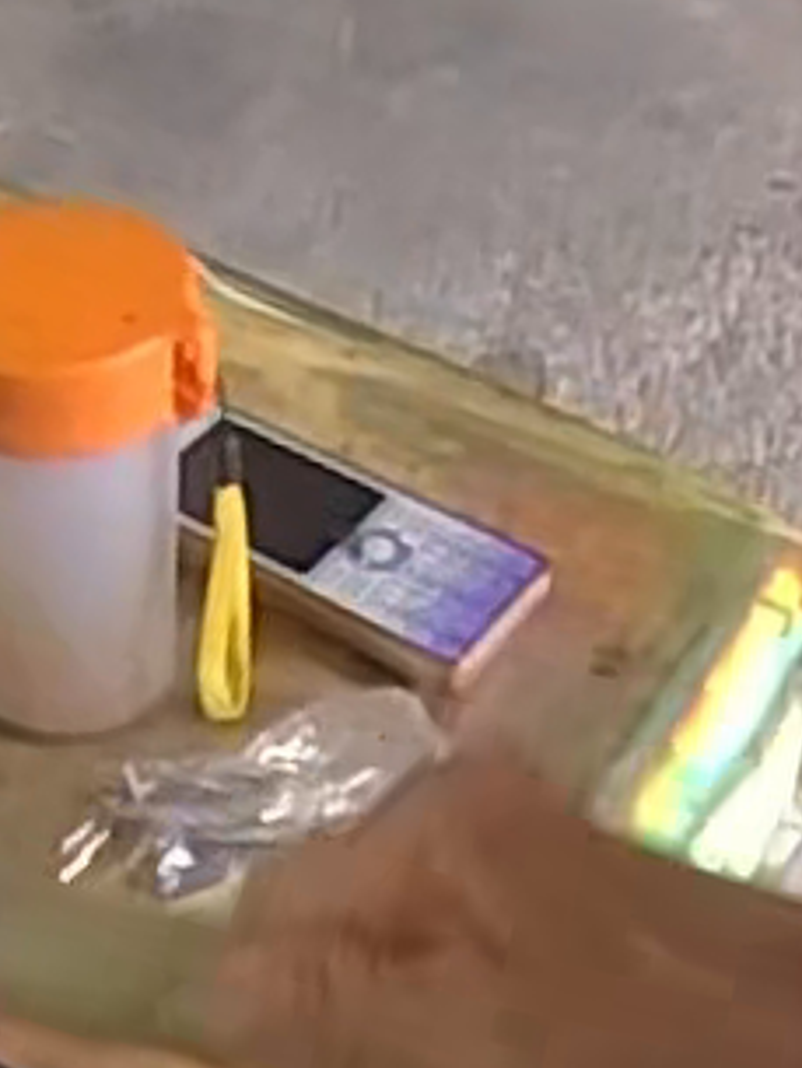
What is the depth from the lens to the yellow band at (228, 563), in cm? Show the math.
Edges: (230, 434), (230, 726)
Actual span across the line of sight ≈ 7.5 cm
Span in the image = 726 - 434 = 292 px
Focal length ≈ 2130 px
Distance = focal length × actual span / span in the image = 2130 × 7.5 / 292 = 54.7 cm
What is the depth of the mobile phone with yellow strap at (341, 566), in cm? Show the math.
Edges: (181, 454), (529, 618)
Actual span across the line of sight ≈ 11.1 cm
Span in the image = √((529 - 181)² + (618 - 454)²) = 385 px
Distance = focal length × actual span / span in the image = 2130 × 11.1 / 385 = 61.4 cm
